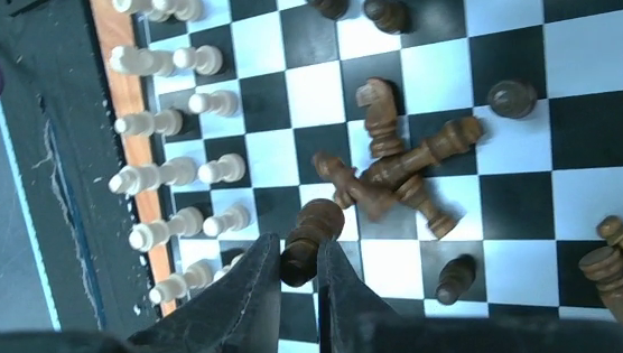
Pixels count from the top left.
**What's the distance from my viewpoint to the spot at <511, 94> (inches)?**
6.7 in

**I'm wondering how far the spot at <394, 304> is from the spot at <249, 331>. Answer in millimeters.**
188 mm

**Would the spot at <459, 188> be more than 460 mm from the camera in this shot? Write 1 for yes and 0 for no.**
0

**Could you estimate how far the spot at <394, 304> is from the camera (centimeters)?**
25.4 cm

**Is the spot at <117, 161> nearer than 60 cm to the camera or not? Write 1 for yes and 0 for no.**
1

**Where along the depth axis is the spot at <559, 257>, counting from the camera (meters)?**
0.214 m

